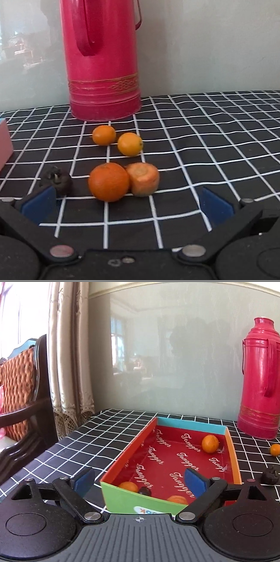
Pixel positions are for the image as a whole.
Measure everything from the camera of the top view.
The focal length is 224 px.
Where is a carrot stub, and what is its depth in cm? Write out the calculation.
Position in the image: (143, 180)
Opposite edges: (140, 162), (148, 195)
Span in pixels = √((148 - 140)² + (195 - 162)²) = 34 px
True span ≈ 3.6 cm
Depth = focal length × true span / span in pixels = 224 × 3.6 / 34 = 23.7 cm
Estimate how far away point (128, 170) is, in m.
0.232
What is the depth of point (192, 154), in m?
0.292
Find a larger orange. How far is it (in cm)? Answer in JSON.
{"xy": [108, 182], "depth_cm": 20.9}
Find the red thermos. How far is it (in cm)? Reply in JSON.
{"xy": [101, 50], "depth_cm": 36.0}
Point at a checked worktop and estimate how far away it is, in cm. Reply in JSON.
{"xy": [239, 140], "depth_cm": 31.2}
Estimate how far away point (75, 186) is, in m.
0.245
